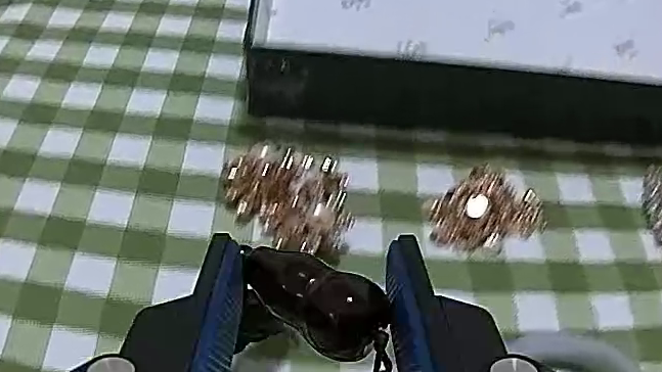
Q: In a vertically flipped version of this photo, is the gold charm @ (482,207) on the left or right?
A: right
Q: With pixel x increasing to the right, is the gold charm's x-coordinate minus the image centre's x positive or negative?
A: positive
